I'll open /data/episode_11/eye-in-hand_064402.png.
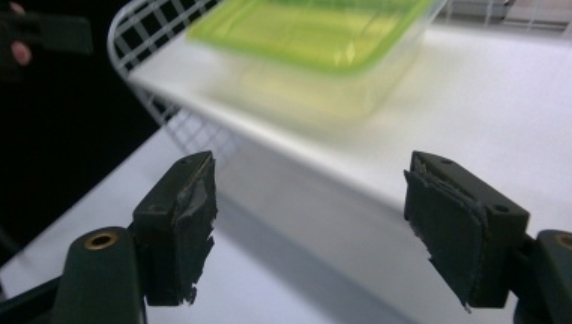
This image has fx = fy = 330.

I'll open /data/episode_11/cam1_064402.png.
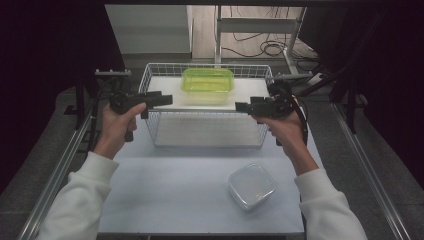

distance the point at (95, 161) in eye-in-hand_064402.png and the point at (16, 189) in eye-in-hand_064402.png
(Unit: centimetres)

20.0 cm

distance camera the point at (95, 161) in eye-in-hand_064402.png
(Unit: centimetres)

97.6 cm

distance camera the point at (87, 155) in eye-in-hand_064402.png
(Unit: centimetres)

95.9 cm

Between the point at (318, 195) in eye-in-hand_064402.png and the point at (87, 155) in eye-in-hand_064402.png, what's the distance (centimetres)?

84.3 cm

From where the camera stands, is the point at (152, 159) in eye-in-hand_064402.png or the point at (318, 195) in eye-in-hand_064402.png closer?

the point at (318, 195) in eye-in-hand_064402.png

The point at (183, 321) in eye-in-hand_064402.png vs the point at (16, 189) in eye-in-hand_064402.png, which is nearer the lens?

the point at (183, 321) in eye-in-hand_064402.png

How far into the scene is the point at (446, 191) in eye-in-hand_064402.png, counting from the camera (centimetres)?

8.3 cm

